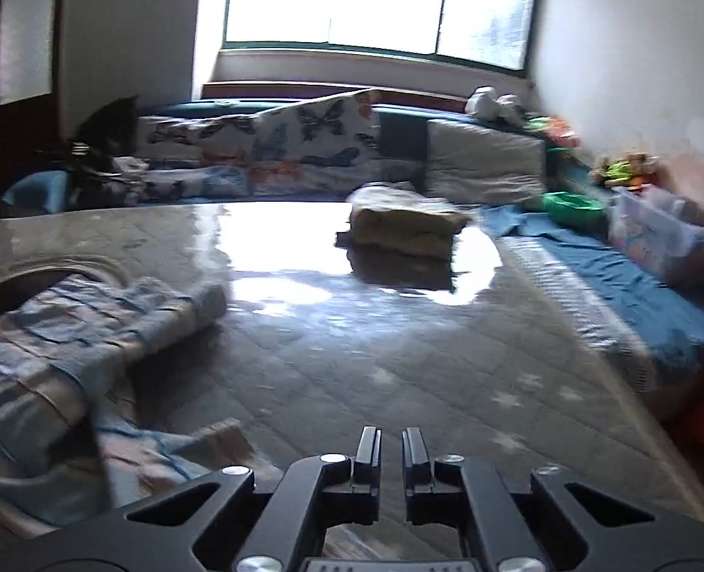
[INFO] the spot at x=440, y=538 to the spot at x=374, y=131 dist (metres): 2.02
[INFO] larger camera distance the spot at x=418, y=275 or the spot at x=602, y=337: spot at x=602, y=337
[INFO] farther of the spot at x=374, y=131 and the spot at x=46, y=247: spot at x=374, y=131
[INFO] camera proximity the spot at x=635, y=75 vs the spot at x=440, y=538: spot at x=440, y=538
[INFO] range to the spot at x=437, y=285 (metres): 0.50
